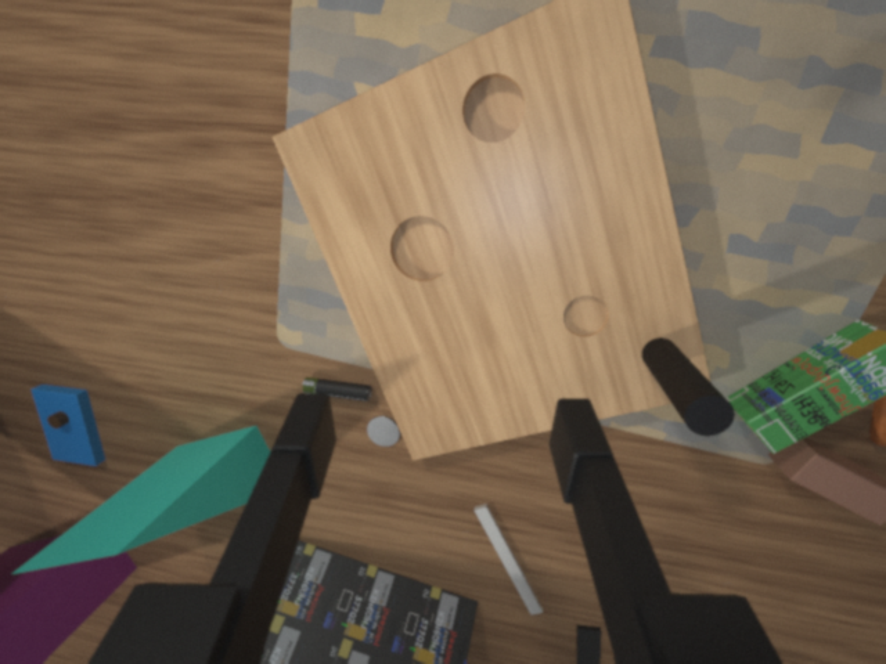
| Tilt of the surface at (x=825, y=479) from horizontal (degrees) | 0° |
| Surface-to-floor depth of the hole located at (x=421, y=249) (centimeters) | 0.5 centimeters |
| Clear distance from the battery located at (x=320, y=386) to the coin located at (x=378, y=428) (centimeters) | 1.5 centimeters |
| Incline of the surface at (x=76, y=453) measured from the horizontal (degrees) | 0° |
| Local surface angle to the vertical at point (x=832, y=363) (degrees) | 0° |
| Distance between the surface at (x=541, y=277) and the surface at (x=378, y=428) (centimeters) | 14.7 centimeters |
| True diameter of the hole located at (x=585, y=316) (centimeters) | 2.3 centimeters |
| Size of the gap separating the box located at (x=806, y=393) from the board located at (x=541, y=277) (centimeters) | 1.5 centimeters |
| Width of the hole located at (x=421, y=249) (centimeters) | 3.5 centimeters |
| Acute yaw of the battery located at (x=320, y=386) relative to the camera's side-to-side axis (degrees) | 3° |
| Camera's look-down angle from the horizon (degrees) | 69° |
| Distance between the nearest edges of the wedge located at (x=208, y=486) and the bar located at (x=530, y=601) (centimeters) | 13.9 centimeters |
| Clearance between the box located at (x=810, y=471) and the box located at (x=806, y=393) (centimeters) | 1.4 centimeters |
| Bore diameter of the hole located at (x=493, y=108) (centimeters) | 2.9 centimeters |
